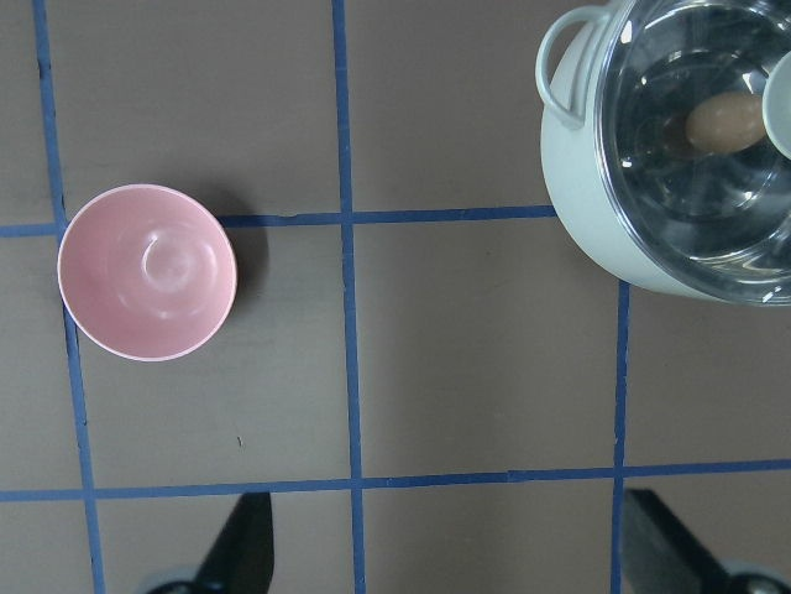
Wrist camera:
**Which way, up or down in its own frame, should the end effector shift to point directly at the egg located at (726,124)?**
Up

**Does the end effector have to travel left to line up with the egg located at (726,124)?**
Nope

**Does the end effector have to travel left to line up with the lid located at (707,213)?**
Nope

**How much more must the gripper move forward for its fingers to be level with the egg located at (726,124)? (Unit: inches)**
Around 10.4 in

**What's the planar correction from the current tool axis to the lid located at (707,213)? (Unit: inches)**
Right: 9.1 in, up: 3.7 in

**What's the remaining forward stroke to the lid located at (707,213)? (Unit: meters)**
Around 0.300 m

